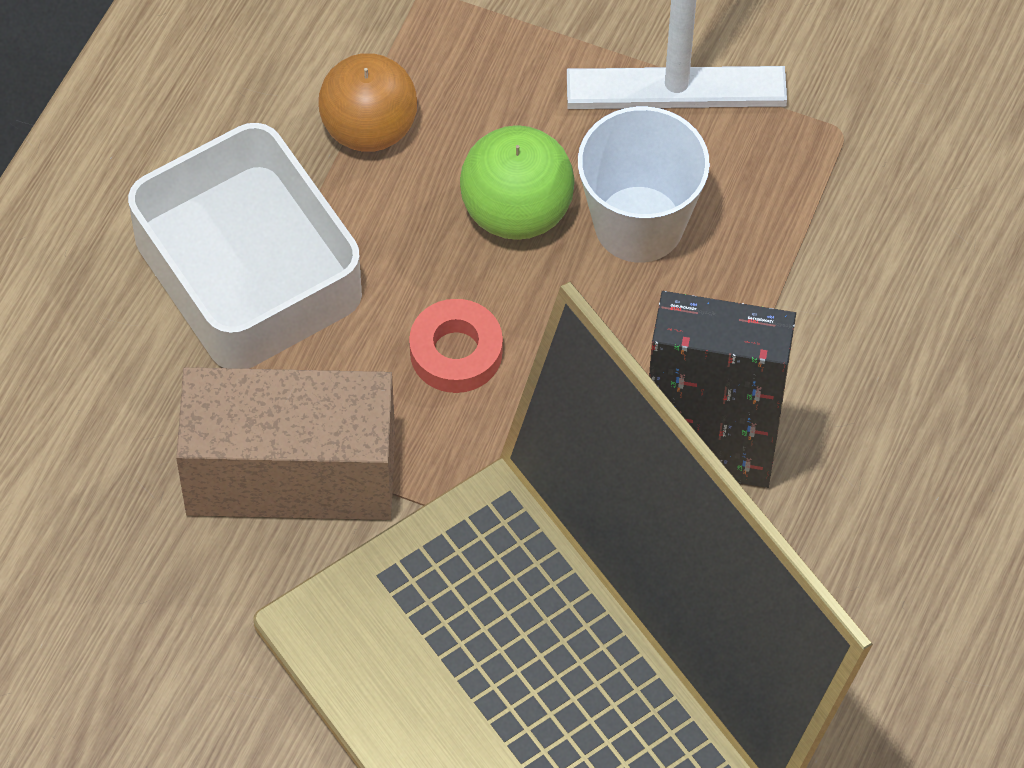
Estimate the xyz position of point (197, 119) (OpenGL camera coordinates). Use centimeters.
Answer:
(-23.0, 19.3, -253.0)

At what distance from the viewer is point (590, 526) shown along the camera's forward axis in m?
2.319

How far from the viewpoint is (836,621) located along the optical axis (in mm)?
2123

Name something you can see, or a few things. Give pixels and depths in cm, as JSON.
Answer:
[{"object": "bin", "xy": [246, 246], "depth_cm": 247.2}]

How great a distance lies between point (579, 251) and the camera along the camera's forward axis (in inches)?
97.45

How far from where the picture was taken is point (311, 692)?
7.536ft

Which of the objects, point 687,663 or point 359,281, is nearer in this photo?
point 687,663

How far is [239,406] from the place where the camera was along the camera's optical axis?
2.315 m

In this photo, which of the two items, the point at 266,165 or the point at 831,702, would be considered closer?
the point at 831,702

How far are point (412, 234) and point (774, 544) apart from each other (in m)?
0.458

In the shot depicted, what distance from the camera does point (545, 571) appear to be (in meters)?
2.340

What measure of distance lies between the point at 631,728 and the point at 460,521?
7.48 inches

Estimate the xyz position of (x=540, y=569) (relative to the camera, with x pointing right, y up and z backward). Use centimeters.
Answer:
(1.9, -12.5, -234.1)

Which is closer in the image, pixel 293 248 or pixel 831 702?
pixel 831 702

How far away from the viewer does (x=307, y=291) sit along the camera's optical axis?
7.857 feet

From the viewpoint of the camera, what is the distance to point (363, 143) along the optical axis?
97.58 inches

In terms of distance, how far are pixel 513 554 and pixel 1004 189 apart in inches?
18.36

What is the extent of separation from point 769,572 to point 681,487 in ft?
0.284
